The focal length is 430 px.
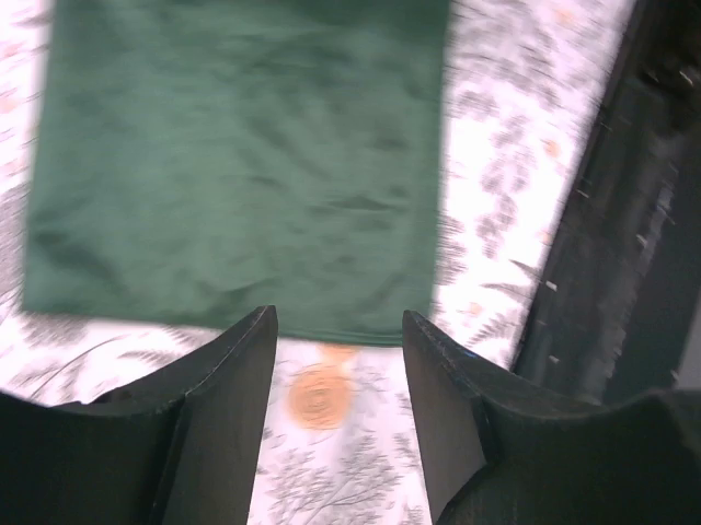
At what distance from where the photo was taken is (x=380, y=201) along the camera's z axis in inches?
10.92

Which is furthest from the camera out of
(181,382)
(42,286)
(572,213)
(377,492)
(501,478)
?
(572,213)

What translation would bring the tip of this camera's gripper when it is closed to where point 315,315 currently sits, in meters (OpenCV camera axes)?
(-0.015, 0.013, 0.118)

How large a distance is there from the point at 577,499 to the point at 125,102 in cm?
28.7

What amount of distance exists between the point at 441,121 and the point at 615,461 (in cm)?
27.5

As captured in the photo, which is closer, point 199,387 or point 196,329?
point 199,387

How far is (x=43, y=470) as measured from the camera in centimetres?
4.0

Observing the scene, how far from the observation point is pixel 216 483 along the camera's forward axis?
0.273 feet

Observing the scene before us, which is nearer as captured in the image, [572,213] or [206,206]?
[206,206]

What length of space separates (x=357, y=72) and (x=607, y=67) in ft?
0.625

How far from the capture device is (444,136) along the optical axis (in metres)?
0.287

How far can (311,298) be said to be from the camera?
26.7cm

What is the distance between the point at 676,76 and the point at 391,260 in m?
0.268

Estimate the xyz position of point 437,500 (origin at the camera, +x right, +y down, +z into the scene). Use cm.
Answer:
(2.2, 5.4, 9.8)

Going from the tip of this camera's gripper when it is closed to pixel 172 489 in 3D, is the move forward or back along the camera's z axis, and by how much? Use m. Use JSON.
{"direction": "back", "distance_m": 0.086}

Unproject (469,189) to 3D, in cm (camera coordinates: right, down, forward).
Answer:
(8.6, -5.2, 29.0)

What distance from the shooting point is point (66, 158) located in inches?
9.73

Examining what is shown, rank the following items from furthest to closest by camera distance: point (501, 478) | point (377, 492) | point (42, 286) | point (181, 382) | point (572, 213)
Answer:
1. point (572, 213)
2. point (377, 492)
3. point (42, 286)
4. point (181, 382)
5. point (501, 478)

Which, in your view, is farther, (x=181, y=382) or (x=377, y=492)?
(x=377, y=492)

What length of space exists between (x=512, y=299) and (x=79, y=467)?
0.937 ft

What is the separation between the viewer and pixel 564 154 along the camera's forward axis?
304 mm

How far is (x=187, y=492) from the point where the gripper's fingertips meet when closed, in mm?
85

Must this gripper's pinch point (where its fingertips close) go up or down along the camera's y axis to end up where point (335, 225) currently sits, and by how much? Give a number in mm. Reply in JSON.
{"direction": "up", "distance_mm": 44}

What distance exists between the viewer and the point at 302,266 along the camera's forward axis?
0.878 ft

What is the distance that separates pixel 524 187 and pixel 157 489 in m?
0.295

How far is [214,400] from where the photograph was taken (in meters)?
0.081

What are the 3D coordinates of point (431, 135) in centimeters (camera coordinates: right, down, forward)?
(5.9, -8.7, 28.5)
